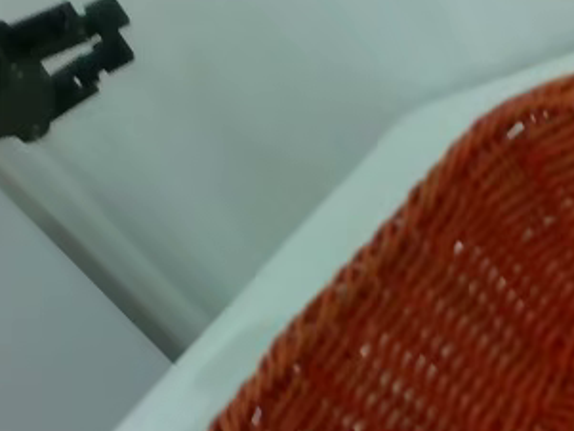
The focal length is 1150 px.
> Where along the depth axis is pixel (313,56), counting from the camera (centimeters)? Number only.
101
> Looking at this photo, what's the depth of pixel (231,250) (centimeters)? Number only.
146
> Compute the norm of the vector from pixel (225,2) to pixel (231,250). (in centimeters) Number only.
48
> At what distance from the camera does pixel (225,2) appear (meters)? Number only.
1.04
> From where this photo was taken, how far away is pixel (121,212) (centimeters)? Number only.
164
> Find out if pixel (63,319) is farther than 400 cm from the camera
No.
